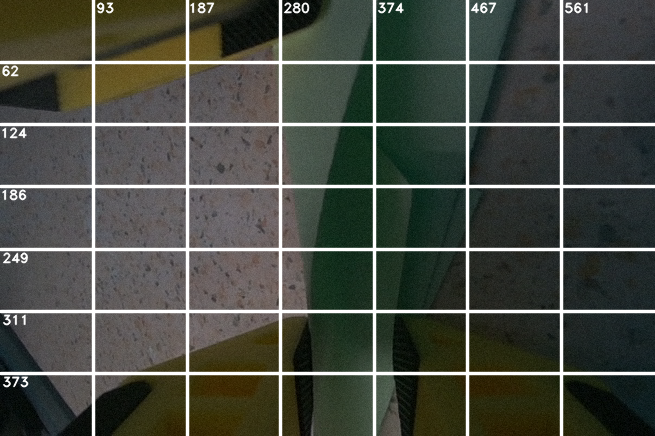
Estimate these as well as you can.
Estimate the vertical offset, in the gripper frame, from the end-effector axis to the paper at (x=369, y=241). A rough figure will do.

Around 0.02 metres up, I think.

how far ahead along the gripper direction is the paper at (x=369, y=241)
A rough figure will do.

0.01 metres in the pointing direction.

